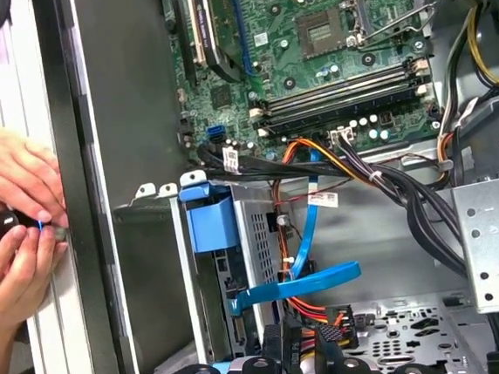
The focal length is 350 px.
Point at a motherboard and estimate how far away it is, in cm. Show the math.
Pixel: (276, 69)
Edges: (176, 79), (428, 68)
Apparent span = sqrt((428 - 176)^2 + (79 - 68)^2) = 252 px
Physical span: about 24.9 cm
Depth = focal length * physical span / apparent span = 350 * 24.9 / 252 = 34.6 cm
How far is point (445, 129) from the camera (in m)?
0.287
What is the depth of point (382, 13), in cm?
30.9
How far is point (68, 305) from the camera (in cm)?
43.9
